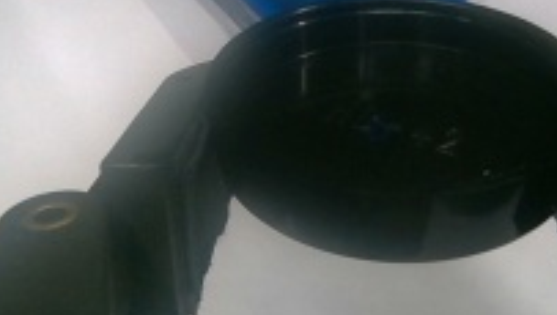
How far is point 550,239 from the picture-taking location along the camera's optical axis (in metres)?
0.200

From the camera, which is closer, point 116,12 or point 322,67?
point 322,67

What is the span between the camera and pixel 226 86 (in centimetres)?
8.3

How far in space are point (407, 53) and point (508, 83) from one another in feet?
0.054

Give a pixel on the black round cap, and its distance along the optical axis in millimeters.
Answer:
(401,127), 88 millimeters

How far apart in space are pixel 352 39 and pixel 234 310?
0.350 ft

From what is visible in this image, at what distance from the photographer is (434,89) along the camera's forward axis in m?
0.090

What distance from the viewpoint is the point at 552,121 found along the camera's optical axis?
0.078 metres

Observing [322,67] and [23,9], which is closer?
[322,67]

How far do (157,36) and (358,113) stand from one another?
0.159m

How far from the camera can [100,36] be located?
22.8 centimetres

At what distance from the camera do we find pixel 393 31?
9.2 centimetres

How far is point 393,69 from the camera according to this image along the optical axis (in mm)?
92

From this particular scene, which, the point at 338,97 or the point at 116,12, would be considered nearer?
the point at 338,97

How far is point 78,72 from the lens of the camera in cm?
21.8

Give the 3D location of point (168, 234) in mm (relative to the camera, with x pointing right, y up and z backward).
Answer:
(-11, -8, -66)

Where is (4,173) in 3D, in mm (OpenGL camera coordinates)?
(-83, -4, -193)

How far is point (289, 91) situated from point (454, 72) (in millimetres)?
26
